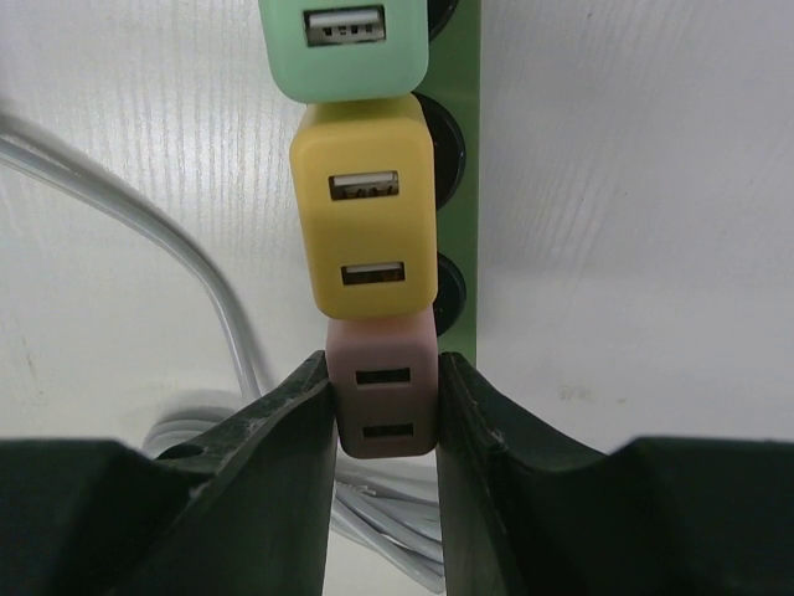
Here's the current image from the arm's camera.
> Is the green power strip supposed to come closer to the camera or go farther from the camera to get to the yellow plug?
closer
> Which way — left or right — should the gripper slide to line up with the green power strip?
right
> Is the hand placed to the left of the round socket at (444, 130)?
yes
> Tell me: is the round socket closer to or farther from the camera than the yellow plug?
farther
